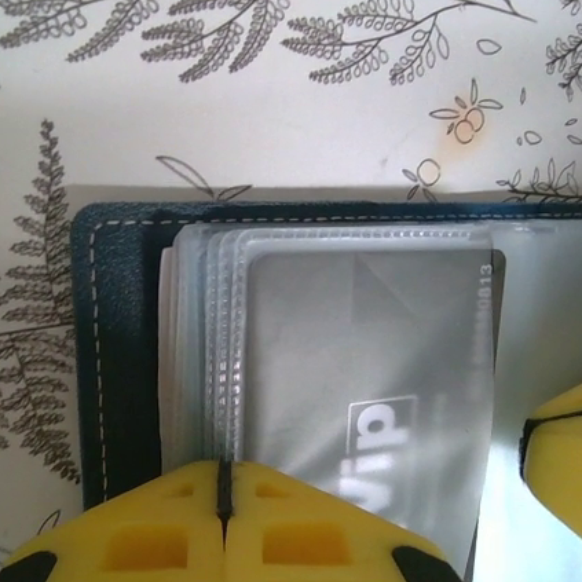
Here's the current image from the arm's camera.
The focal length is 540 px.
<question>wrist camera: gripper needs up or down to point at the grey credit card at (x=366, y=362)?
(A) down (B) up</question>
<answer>B</answer>
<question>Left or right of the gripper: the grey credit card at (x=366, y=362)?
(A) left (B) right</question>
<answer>B</answer>
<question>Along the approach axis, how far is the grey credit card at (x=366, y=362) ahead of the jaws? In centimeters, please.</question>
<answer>1.7 cm</answer>
